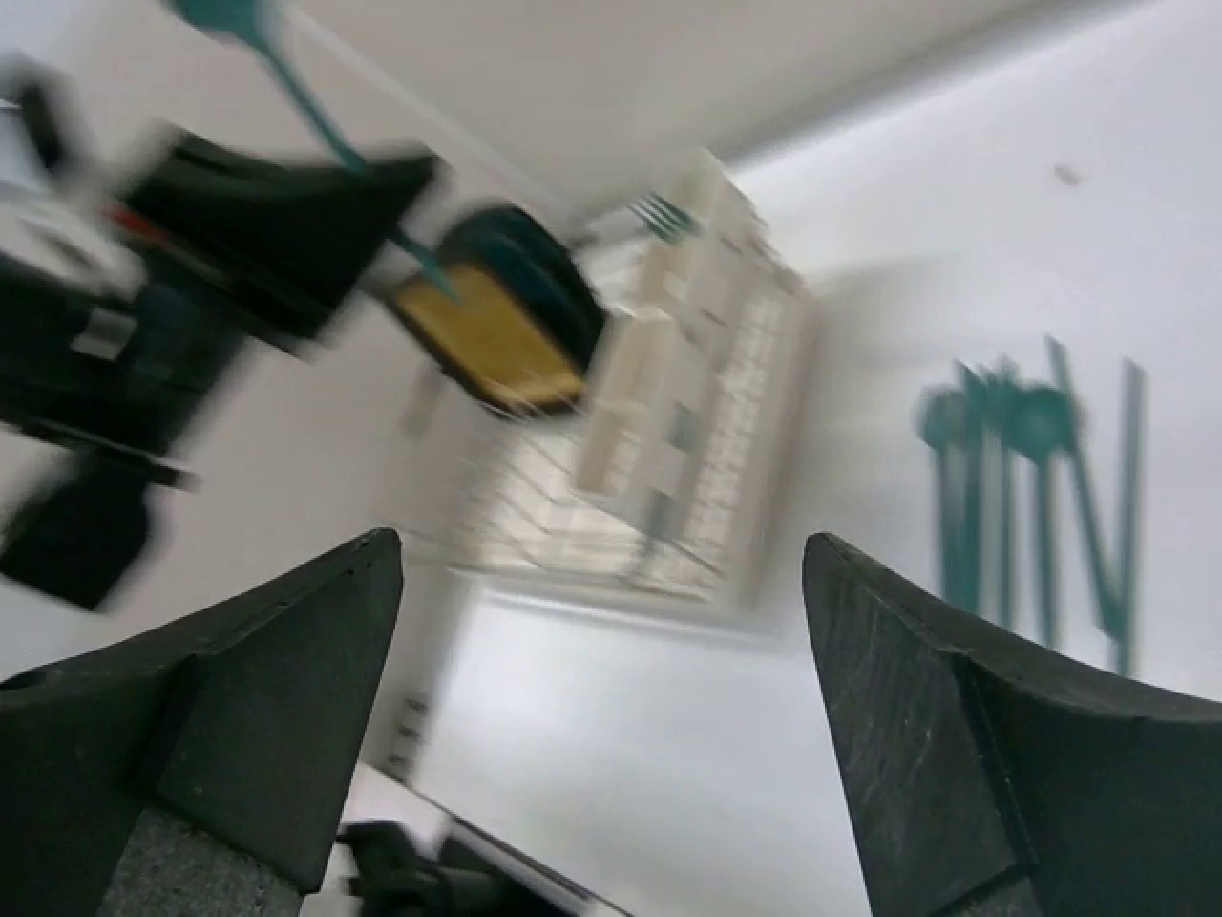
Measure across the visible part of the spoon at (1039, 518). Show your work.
Actual span: about 13.1 cm
Opposite edges: (1039, 386), (1039, 608)
Span in the image = 608 - 386 = 222 px
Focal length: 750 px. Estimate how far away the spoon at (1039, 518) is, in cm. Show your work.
Depth = focal length * actual span / span in the image = 750 * 13.1 / 222 = 44.3 cm
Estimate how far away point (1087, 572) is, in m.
0.389
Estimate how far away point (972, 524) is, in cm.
43.9
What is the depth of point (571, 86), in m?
0.844
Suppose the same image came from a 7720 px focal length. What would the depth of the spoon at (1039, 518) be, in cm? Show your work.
Depth = focal length * actual span / span in the image = 7720 * 13.1 / 222 = 455.5 cm
